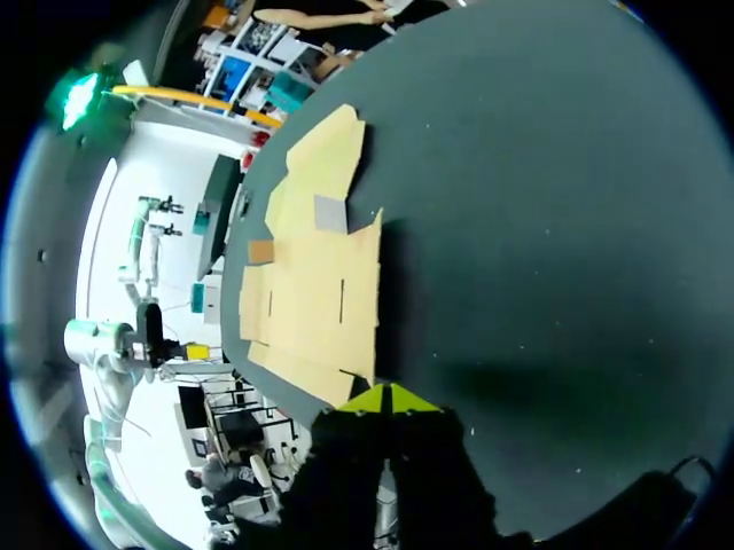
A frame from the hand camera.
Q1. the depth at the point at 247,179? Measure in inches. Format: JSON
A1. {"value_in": 26.9}

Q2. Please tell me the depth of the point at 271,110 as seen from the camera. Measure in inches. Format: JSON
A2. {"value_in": 88.0}

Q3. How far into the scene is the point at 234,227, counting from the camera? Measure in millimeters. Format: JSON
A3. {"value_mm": 674}

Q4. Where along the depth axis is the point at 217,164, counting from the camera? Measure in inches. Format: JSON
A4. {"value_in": 42.0}

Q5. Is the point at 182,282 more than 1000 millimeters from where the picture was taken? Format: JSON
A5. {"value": true}

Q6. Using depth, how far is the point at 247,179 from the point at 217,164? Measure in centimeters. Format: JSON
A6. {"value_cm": 78.6}

